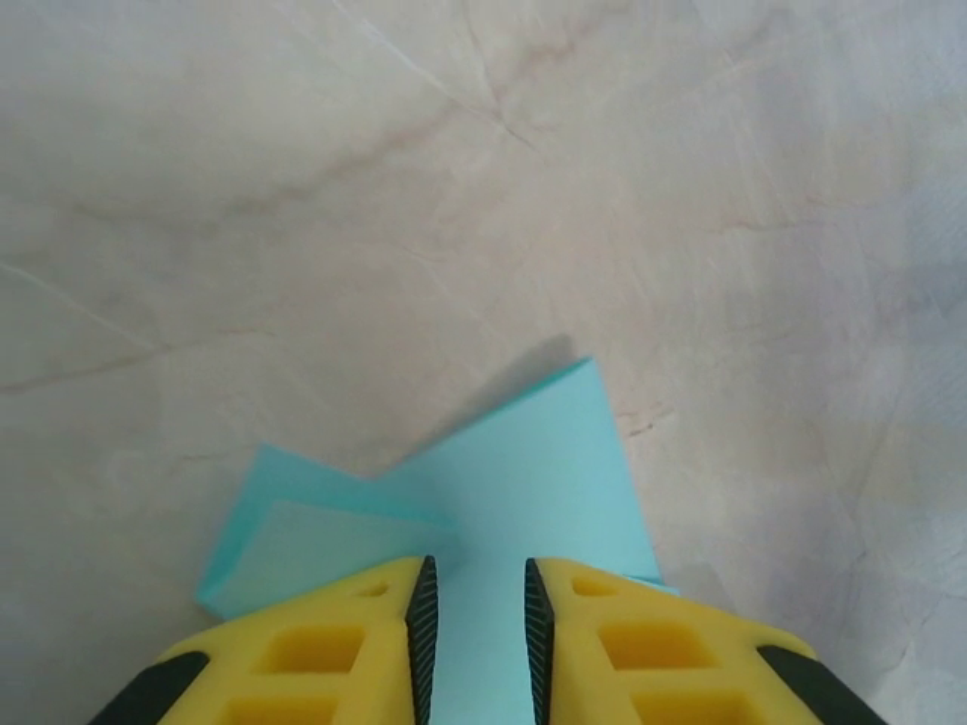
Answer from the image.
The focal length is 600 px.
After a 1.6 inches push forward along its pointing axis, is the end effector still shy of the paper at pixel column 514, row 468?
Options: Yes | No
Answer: No
